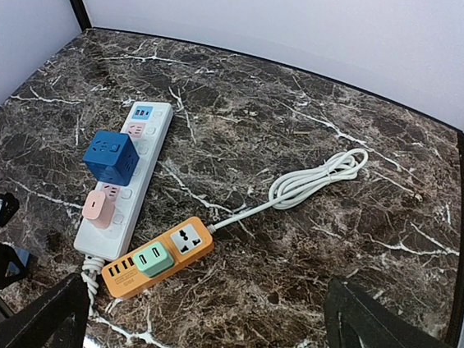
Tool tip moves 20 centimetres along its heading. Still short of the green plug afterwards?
no
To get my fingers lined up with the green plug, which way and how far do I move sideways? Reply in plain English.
The side offset from the fingertips to the green plug works out to 6.3 centimetres left.
